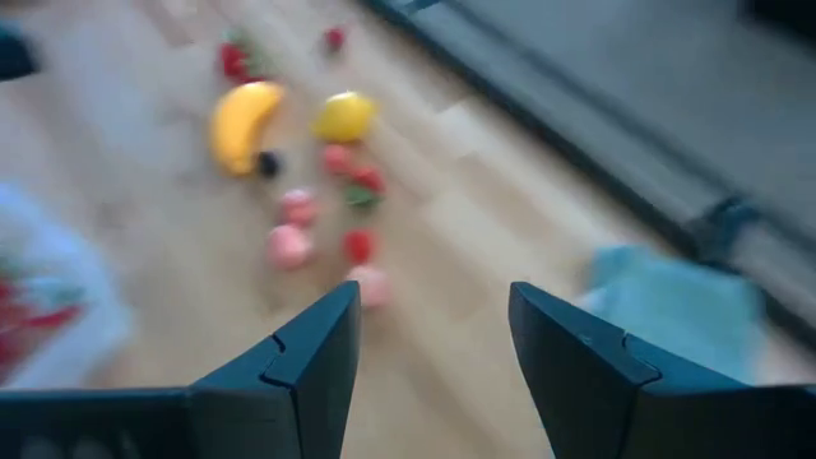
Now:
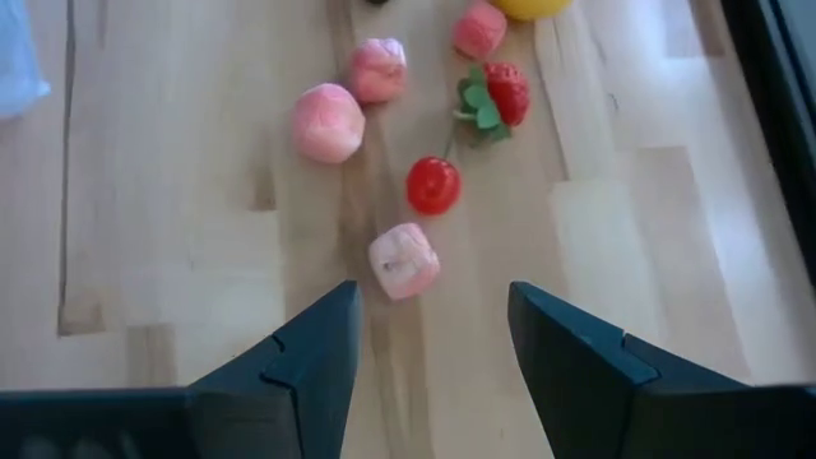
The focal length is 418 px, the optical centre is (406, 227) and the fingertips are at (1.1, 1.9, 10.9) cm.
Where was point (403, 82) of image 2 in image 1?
[313, 205]
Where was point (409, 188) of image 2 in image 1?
[347, 254]
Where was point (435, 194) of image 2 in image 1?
[362, 247]
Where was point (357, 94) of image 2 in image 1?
[294, 224]
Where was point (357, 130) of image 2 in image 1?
[305, 240]
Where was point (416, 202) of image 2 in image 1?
[355, 257]
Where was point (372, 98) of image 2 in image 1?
[303, 221]
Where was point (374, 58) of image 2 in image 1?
[292, 202]
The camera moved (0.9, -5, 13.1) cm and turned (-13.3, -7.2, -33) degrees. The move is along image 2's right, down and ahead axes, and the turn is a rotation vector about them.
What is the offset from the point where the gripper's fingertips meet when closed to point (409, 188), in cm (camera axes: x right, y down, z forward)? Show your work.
Same point in image 1: (347, 254)
Lens distortion: small
Corrected for the turn = (347, 254) rotated by (13.3, 7.2, 33) degrees = (419, 139)
Parallax in y = 139 - 188 = -49 px
Pixels from centre = 139 - 227 = -88 px
Depth = (focal length * move down - pixels from centre * move ahead) / parallax = (418 * (-5) - (-88) * 13.1) / (-49) = (-2090 - (-1152.8)) / (-49) = -937.2 / (-49) = 19.1 cm
Right of the camera = (x - centre x) * depth / focal length = (409 - 406) * 19.1 / 418 = 0.1 cm
Down from the camera = (y - centre y) * depth / focal length = (188 - 227) * 19.1 / 418 = -1.8 cm
From the fingertips = (right, down, depth) - fingertips = (0.1, -1.8, 19.1) - (1.1, 1.9, 10.9) = (-1.0, -3.7, 8.2) cm
Between the fingers? no
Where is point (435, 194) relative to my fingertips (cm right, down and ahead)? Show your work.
Same point in image 1: (362, 247)
Lens distortion: small
Corrected for the turn = (362, 247) rotated by (13.3, 7.2, 33) degrees = (435, 142)
Parallax in y = 142 - 194 = -52 px
Pixels from centre = 142 - 227 = -85 px
Depth = (focal length * move down - pixels from centre * move ahead) / parallax = (418 * (-5) - (-85) * 13.1) / (-52) = (-2090 - (-1113.5)) / (-52) = -976.5 / (-52) = 18.8 cm
Right of the camera = (x - centre x) * depth / focal length = (435 - 406) * 18.8 / 418 = 1.3 cm
Down from the camera = (y - centre y) * depth / focal length = (194 - 227) * 18.8 / 418 = -1.5 cm
From the fingertips = (right, down, depth) - fingertips = (1.3, -1.5, 18.8) - (1.1, 1.9, 10.9) = (0.2, -3.4, 7.9) cm
Between the fingers? no
